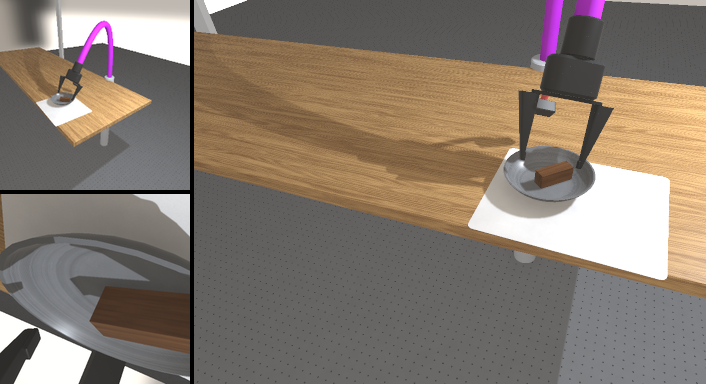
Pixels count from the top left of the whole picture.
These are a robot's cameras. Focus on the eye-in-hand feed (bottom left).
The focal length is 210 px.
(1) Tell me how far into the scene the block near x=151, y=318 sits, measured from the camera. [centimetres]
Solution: 11.7 cm
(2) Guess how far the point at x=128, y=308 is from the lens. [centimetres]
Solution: 12.8 cm
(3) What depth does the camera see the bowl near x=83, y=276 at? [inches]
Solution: 6.0 in
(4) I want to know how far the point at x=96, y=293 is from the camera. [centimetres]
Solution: 16.8 cm
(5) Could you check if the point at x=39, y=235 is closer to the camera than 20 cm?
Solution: yes
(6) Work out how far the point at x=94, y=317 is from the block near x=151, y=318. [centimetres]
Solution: 3.7 cm
